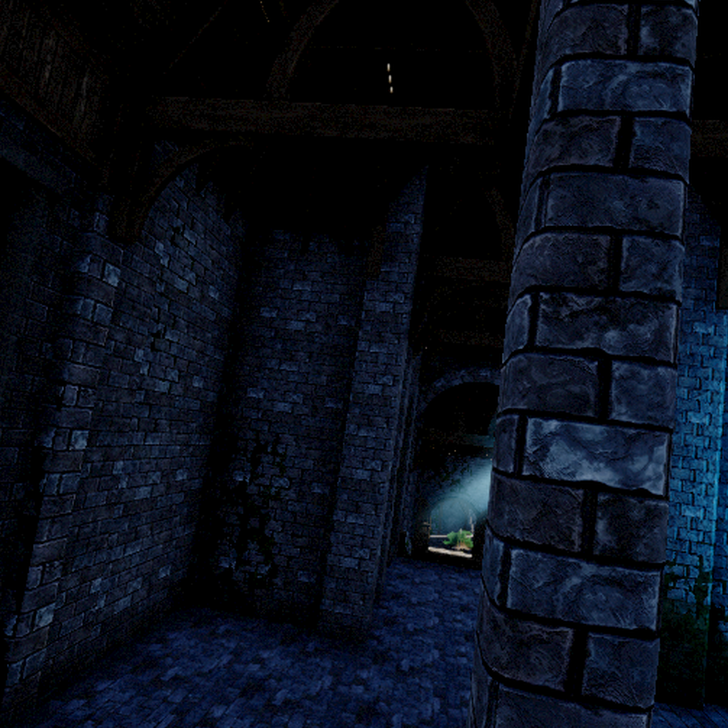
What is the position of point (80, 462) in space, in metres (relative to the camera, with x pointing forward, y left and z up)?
(5.39, 3.25, -1.15)

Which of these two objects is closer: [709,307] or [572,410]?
[572,410]

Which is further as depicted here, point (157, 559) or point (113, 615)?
point (157, 559)

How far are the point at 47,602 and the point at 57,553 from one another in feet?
1.73

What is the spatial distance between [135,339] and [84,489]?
6.46 feet

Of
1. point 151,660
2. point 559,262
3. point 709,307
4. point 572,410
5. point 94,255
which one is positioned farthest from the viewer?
point 709,307

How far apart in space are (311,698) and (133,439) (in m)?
4.14

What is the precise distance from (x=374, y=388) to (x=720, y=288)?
5909 mm

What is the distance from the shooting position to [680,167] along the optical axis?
1.50 metres

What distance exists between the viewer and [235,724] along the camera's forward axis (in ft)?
16.6

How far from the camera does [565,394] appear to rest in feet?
4.64

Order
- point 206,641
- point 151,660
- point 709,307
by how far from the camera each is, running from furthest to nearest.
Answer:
1. point 709,307
2. point 206,641
3. point 151,660

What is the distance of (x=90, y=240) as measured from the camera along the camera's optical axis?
5.42 m

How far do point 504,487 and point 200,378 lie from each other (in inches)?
285

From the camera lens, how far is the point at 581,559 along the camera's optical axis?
4.35 feet

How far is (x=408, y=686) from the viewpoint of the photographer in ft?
20.5

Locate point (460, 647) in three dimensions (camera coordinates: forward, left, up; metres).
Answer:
(7.70, -1.70, -4.96)

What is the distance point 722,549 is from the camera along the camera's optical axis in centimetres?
706

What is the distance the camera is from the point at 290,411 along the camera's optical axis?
337 inches

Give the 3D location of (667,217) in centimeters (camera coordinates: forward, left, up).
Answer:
(147, -97, 46)

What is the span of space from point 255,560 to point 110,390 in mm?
4137

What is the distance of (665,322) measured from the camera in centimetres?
142

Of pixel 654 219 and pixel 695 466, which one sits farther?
pixel 695 466
